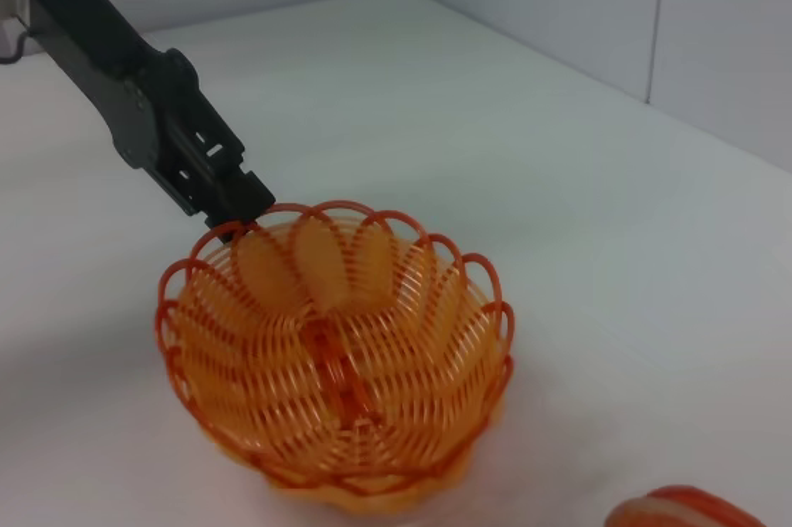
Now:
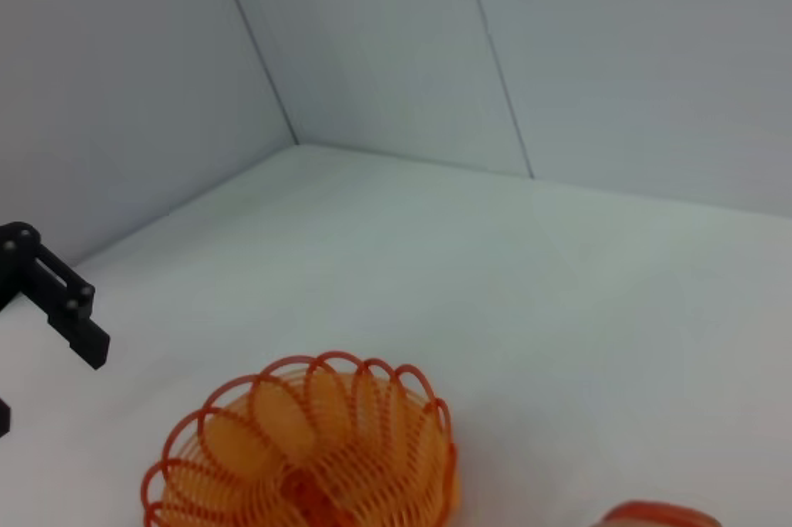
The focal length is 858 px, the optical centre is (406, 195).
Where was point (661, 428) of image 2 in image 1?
[733, 418]
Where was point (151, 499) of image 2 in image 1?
[167, 295]
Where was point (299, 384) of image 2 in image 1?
[349, 232]
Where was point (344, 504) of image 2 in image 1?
[364, 373]
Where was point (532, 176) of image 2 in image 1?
[652, 104]
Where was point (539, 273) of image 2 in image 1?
[633, 207]
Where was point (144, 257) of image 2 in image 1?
[217, 50]
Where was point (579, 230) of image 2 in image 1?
[690, 178]
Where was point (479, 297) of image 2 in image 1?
[561, 210]
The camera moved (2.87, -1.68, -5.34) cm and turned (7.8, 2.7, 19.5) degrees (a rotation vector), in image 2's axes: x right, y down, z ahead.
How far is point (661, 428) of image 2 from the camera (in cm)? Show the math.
Same point in image 1: (733, 418)
Lens distortion: small
Without the rotation = (733, 418) rotated by (-7.8, -2.7, -19.5) degrees = (775, 420)
Shift in x = 775 − 661 = 114 px
Pixels from centre = 775 − 406 = 369 px
Depth = (focal length × move right − pixels from centre × move ahead) / shift = (858 × 2.87 − 369 × (-5.34)) / 114 = (2462.46 − (-1970.46)) / 114 = 4432.92 / 114 = 38.9 cm
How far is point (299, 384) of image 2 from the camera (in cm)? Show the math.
Same point in image 1: (349, 232)
Lens distortion: small
Without the rotation = (349, 232) rotated by (-7.8, -2.7, -19.5) degrees = (344, 373)
Shift in x = 344 − 299 = 45 px
Pixels from centre = 344 − 406 = -62 px
Depth = (focal length × move right − pixels from centre × move ahead) / shift = (858 × 2.87 − (-62) × (-5.34)) / 45 = (2462.46 − 331.08) / 45 = 2131.38 / 45 = 47.4 cm
